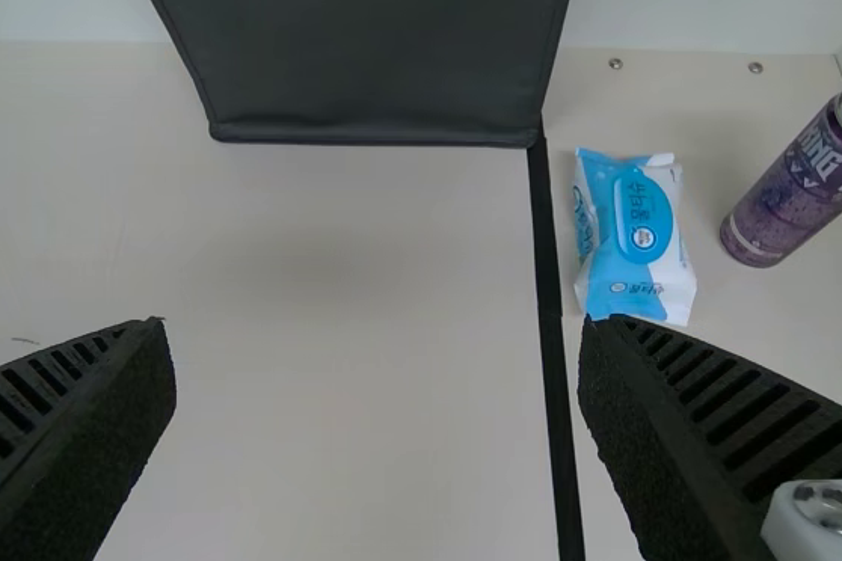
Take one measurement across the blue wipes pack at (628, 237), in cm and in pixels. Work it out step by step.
Actual size ≈ 7.6 cm
Edges: (579, 238), (680, 236)
Size in pixels = √((680 - 579)² + (238 - 236)²) = 101 px
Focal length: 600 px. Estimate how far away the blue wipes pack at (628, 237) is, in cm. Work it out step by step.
Distance = focal length · actual size / size in pixels = 600 · 7.6 / 101 = 45.1 cm
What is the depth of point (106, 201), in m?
0.509
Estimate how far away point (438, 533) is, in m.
0.404
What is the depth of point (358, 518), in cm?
40.6
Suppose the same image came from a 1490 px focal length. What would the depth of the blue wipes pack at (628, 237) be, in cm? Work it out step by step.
Distance = focal length · actual size / size in pixels = 1490 · 7.6 / 101 = 112.1 cm
